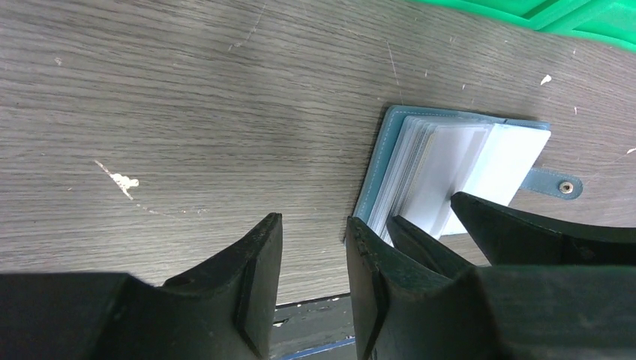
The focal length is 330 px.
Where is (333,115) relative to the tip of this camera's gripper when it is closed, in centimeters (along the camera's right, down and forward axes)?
(1.1, -5.3, 2.4)

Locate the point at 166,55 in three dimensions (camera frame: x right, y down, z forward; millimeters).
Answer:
(-59, -50, 126)

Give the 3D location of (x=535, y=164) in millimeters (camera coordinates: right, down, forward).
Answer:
(195, -16, 288)

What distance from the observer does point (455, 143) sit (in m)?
0.203

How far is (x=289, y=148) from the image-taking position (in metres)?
0.172

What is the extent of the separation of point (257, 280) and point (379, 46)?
5.18 inches

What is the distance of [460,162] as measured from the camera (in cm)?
21.6

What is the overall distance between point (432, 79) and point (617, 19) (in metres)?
0.097

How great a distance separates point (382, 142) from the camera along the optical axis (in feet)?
0.622

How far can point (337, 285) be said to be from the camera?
0.251 m

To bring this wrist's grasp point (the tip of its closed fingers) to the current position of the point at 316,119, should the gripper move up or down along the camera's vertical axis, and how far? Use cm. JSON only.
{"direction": "up", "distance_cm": 5.0}

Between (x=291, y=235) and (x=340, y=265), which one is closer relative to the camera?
(x=291, y=235)

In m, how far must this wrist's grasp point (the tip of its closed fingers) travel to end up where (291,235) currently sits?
0.058

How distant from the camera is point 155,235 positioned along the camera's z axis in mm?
163

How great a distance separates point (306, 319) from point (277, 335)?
2.5 centimetres

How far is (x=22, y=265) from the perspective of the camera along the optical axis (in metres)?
0.143

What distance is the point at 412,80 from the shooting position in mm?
184

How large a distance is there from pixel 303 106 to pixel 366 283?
10.4cm

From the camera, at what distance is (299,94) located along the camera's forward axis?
15.9 centimetres

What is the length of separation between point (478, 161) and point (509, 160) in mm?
33

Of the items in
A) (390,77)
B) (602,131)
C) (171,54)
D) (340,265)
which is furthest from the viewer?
(602,131)

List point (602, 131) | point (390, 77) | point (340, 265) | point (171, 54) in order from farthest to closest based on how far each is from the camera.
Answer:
point (602, 131) → point (340, 265) → point (390, 77) → point (171, 54)

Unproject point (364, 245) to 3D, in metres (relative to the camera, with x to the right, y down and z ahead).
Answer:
(0.015, 0.020, 0.102)

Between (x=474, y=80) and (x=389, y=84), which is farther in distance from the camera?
(x=474, y=80)

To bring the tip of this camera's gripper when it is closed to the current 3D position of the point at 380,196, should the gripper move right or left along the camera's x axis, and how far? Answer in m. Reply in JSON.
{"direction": "right", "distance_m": 0.042}

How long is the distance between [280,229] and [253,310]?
0.191 ft

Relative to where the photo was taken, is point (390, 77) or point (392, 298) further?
point (390, 77)
